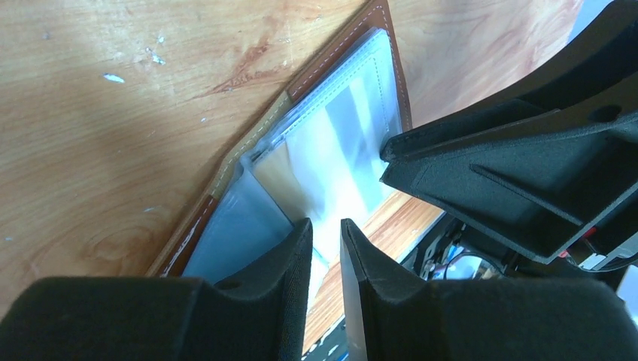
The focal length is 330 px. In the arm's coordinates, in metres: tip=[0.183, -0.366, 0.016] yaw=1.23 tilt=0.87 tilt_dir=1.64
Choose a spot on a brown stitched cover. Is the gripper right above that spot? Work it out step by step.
Brown stitched cover: at (371, 18)
Where the gripper would land: (314, 218)
Offset right in the picture ≈ 0.034 m
Offset up in the picture ≈ 0.082 m
Picture right, in the arm's axes = (cos(yaw), sin(yaw)) = (cos(1.23), sin(1.23)) = (0.334, 0.942)
Picture up, in the arm's axes = (-sin(yaw), cos(yaw)) = (-0.942, 0.334)
Move = offset right × picture right + offset up × picture up = 0.034 × (0.334, 0.942) + 0.082 × (-0.942, 0.334) = (-0.066, 0.059) m
New position = tip + move = (0.183, -0.366) + (-0.066, 0.059) = (0.117, -0.307) m
Distance to move = √((-0.066)² + 0.059²) = 0.089 m
Lined up (within 0.02 m)? 0.089 ≥ 0.02, so no
